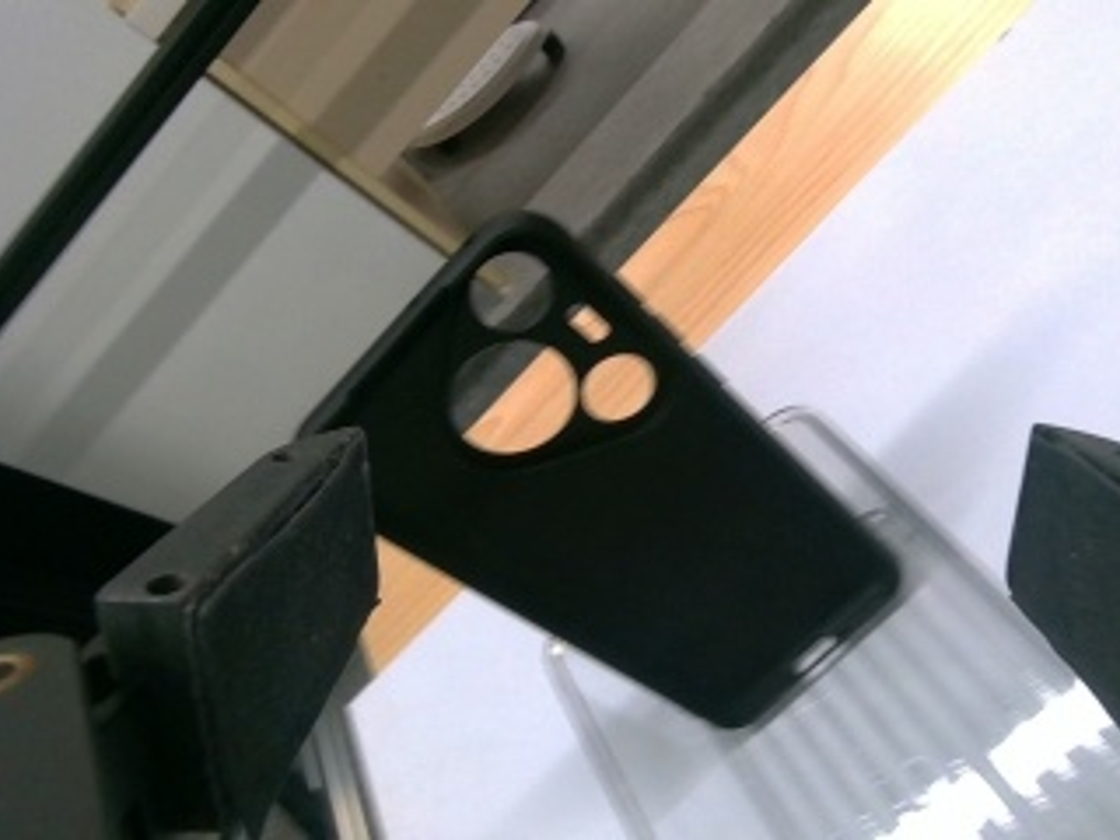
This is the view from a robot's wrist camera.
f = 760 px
Let's figure out how wide the black phone case near (652, 533) is.
8 cm
What depth does the camera see the black phone case near (652, 533) at?
20 cm
